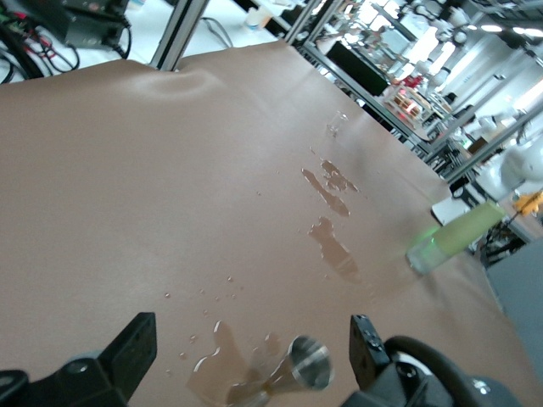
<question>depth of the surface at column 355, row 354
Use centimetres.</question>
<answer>Around 14.2 cm.</answer>
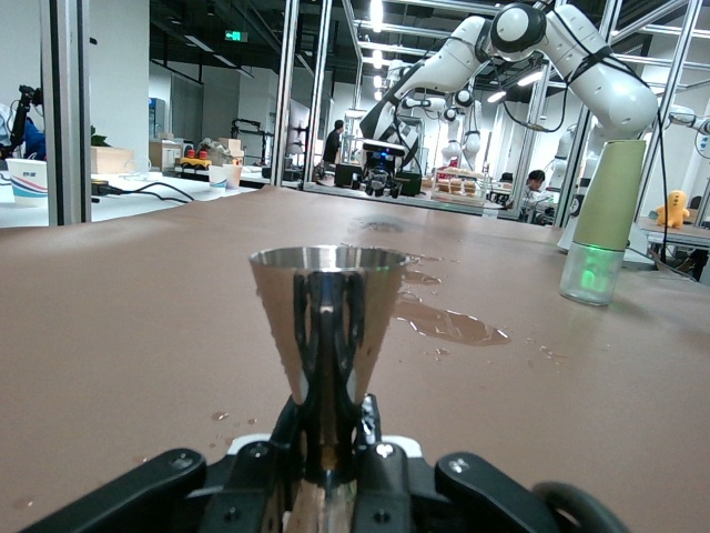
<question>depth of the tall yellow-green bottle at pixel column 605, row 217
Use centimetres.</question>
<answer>Around 60.3 cm.</answer>
